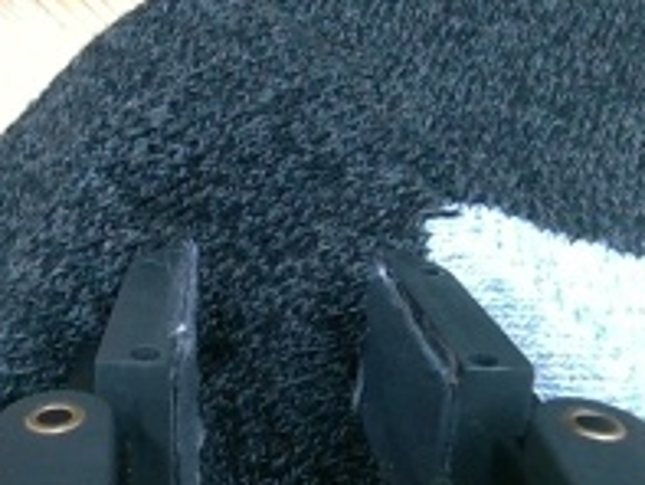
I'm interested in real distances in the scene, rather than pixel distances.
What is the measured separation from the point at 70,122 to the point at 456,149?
69mm

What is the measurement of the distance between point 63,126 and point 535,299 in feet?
0.258

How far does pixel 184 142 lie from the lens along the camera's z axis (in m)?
0.106

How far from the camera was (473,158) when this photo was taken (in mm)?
134

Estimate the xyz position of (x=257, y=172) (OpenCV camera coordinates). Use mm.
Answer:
(-10, -11, 110)

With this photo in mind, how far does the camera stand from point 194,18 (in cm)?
12.5

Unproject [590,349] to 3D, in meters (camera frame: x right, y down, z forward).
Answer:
(0.040, 0.016, 0.113)

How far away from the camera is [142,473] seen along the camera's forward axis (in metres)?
0.070

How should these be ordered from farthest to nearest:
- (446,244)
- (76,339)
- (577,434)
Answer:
(446,244) → (76,339) → (577,434)

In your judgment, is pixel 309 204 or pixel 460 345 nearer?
pixel 460 345

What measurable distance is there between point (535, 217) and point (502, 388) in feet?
0.201

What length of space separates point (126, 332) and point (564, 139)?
101mm

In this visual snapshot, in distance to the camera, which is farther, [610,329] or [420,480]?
[610,329]

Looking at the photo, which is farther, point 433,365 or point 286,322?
point 286,322

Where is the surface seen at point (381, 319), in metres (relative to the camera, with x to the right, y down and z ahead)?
(0.007, 0.010, 0.095)

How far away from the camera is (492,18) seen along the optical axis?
0.162 meters

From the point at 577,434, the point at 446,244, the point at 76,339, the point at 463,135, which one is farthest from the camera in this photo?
the point at 463,135

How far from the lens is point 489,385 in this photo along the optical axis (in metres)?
0.073

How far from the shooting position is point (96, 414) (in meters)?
0.065

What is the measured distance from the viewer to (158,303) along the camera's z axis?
8.2 cm

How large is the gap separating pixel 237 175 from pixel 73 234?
0.086ft

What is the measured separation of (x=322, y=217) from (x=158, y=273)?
30 mm

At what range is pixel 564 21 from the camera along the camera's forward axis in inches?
6.54
